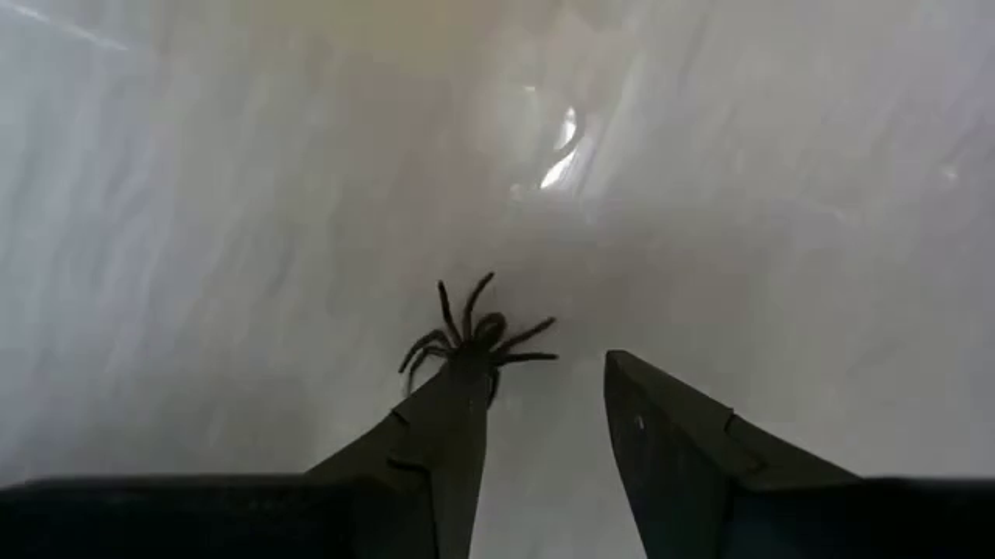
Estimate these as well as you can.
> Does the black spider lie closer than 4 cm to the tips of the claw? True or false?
True
